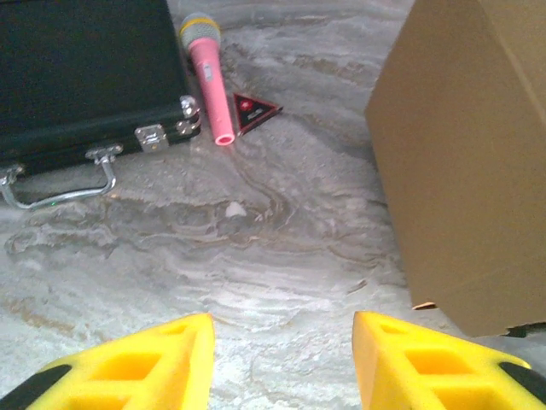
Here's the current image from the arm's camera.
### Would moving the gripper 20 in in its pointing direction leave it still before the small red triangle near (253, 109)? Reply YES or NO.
NO

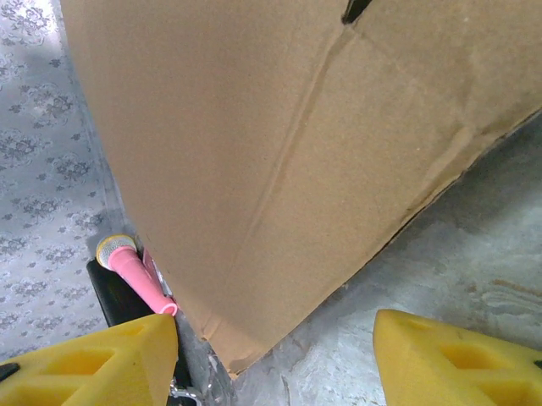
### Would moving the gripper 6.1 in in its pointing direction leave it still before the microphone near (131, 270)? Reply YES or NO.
YES

